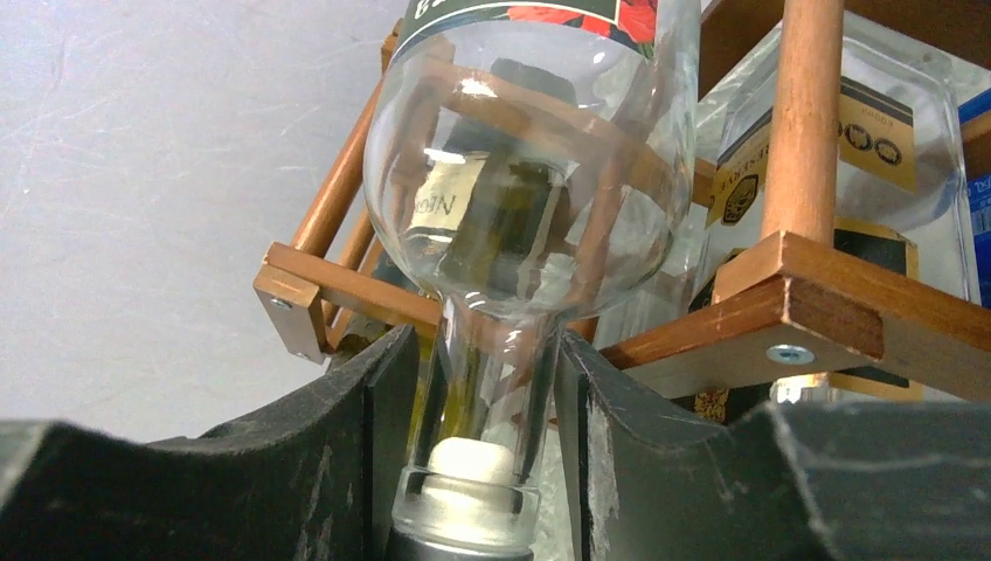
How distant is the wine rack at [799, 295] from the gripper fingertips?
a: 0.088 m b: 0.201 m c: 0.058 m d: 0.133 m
a
